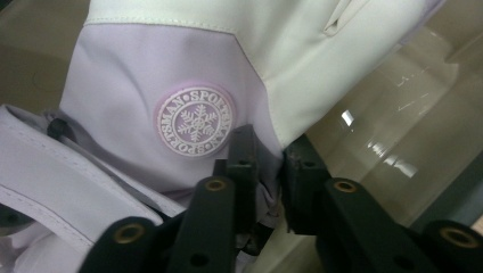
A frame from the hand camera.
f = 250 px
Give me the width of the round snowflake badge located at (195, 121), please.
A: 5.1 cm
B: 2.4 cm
B
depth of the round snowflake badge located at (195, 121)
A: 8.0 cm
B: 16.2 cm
A
